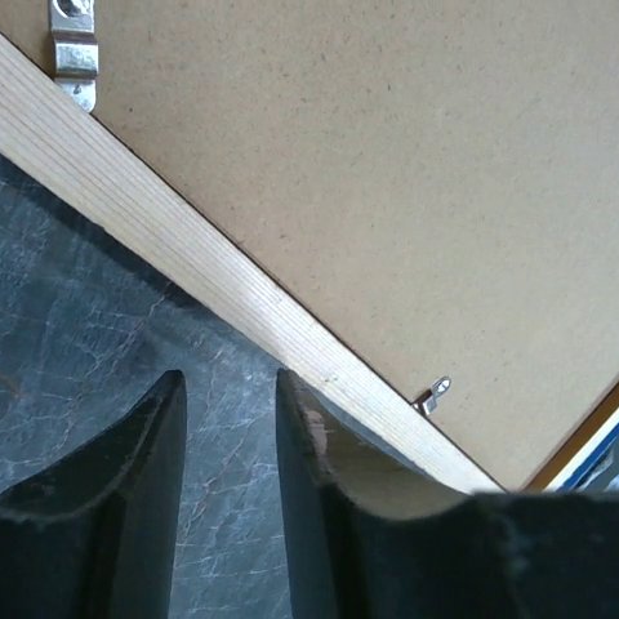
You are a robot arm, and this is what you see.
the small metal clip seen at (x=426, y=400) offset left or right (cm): right 7.2
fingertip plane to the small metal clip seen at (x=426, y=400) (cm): 2.3
